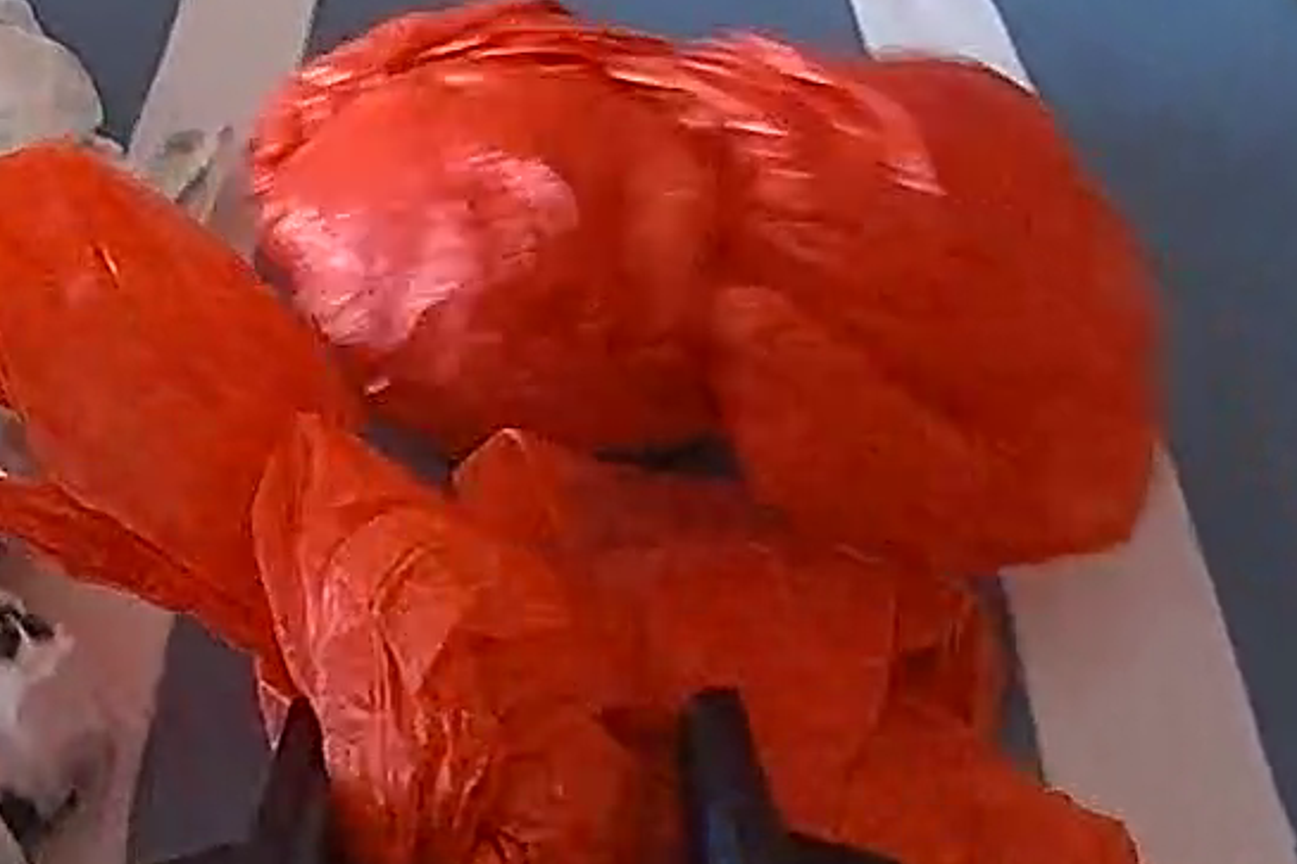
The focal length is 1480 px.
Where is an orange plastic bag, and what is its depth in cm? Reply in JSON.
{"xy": [541, 227], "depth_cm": 16.2}
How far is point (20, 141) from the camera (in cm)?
21.4
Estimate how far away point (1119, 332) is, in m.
0.158
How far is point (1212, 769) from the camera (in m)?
0.151
